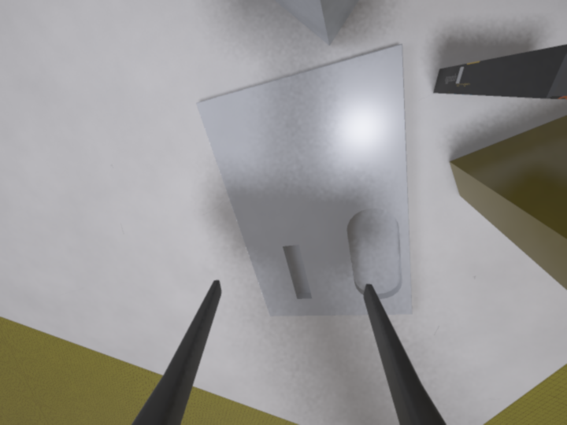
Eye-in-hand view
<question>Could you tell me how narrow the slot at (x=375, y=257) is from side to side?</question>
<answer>About 0.038 m</answer>
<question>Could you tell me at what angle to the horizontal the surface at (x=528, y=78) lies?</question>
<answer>About 90°</answer>
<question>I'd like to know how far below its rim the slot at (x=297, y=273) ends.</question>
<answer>About 0.008 m</answer>
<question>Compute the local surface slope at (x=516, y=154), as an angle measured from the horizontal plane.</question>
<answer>About 90°</answer>
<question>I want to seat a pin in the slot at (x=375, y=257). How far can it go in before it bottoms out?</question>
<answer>About 0.007 m</answer>
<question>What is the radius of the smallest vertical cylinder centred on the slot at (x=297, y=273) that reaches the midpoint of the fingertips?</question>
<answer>About 0.053 m</answer>
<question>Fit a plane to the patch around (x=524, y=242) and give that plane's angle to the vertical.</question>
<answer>About 0°</answer>
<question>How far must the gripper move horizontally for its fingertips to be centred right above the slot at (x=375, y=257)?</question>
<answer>About 0.062 m</answer>
